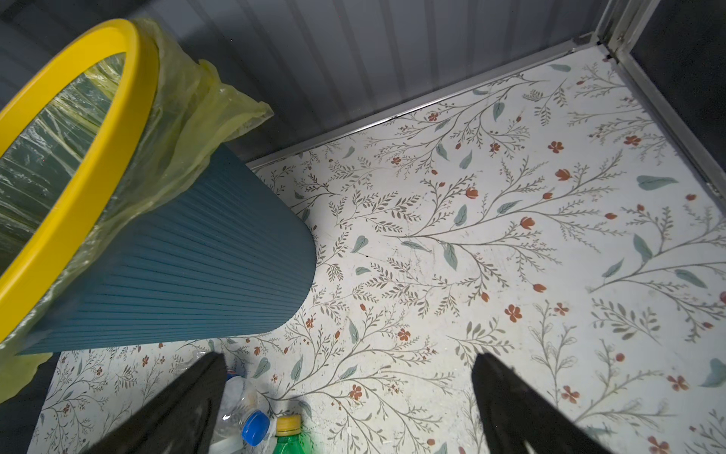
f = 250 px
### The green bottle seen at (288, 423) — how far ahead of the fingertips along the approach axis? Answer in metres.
Close to 0.113 metres.

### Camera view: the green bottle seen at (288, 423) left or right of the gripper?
I'd say left.

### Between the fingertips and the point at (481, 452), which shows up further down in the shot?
In the shot, the point at (481, 452) appears further down.

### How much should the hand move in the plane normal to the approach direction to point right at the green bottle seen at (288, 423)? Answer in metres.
Aligning the claw with the green bottle seen at (288, 423) in the gripper's own frame takes 0.072 metres to the left and 0.258 metres down.

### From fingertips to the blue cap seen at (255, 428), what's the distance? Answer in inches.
I'd put it at 12.0 inches.

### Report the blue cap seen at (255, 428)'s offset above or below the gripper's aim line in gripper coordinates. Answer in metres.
The up/down offset of the blue cap seen at (255, 428) from the tool axis, in the gripper's own frame, is 0.261 metres down.

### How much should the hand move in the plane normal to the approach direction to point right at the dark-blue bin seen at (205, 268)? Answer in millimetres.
It's 122 millimetres to the left and 45 millimetres down.

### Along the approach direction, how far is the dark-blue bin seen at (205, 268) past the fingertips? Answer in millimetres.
Something like 119 millimetres.

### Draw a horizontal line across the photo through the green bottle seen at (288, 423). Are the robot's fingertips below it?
No.

